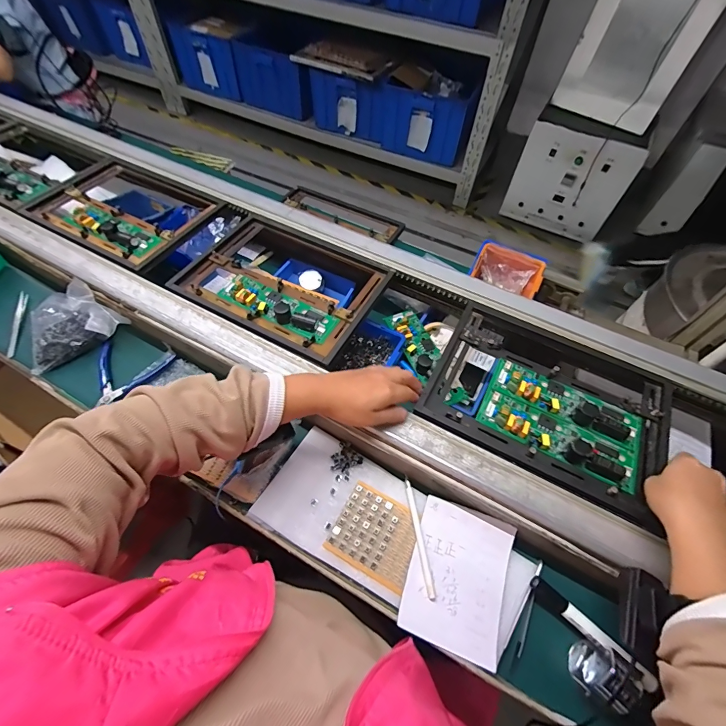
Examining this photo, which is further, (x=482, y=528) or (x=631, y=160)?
(x=631, y=160)

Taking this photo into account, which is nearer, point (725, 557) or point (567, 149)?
point (725, 557)

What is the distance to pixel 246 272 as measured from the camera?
621 millimetres

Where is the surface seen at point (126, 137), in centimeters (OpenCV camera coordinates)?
(-83.0, -79.2, 129.3)

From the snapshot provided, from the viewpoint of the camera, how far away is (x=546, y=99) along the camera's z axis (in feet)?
6.451

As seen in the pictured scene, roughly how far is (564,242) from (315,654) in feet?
7.620

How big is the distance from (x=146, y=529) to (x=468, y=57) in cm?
233.7

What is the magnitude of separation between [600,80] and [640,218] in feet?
2.603

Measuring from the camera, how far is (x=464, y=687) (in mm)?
472

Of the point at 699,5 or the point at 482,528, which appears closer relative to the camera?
the point at 482,528

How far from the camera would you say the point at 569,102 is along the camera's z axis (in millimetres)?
1893

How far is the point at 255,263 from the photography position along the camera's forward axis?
0.778 metres

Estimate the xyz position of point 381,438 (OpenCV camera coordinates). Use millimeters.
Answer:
(23, 92, 450)

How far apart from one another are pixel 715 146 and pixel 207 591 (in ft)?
8.564

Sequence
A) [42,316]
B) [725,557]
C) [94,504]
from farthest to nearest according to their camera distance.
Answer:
[42,316]
[725,557]
[94,504]

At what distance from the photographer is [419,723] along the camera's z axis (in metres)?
0.256

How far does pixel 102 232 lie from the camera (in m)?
0.658

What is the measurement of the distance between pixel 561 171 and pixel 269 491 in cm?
207.9

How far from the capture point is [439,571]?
417 millimetres

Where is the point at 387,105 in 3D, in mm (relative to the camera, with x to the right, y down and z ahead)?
(134, -1384, 1974)

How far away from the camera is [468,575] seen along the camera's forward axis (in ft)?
1.369

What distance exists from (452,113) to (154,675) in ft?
7.463

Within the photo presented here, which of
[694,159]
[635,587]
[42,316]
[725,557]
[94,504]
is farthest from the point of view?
[694,159]
